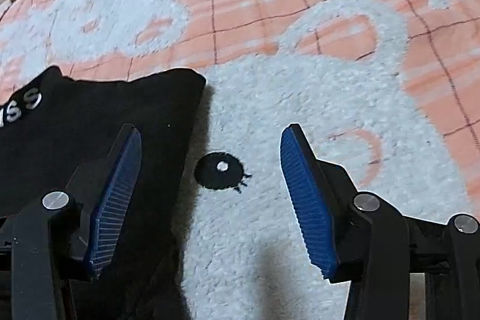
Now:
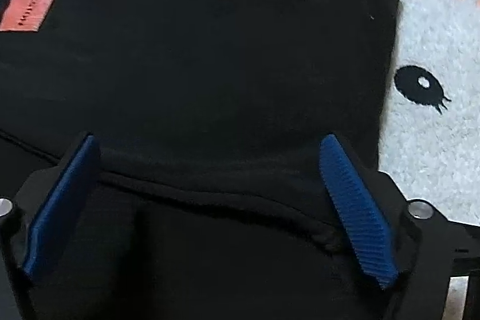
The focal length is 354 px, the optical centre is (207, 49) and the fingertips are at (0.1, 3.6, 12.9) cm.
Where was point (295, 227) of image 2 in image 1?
[102, 316]
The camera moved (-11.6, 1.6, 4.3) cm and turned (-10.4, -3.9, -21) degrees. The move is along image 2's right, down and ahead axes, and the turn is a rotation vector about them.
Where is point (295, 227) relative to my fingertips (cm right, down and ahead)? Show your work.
In image 1: (102, 316)
Lens distortion: too large to triangulate
Estimated depth: about 12.2 cm
Right of the camera: about 3.4 cm
Down from the camera: about 7.0 cm
From the fingertips = (right, down, depth) - fingertips = (3.4, 7.0, 12.2) - (0.1, 3.6, 12.9) = (3.3, 3.4, -0.7) cm
Between the fingers? no
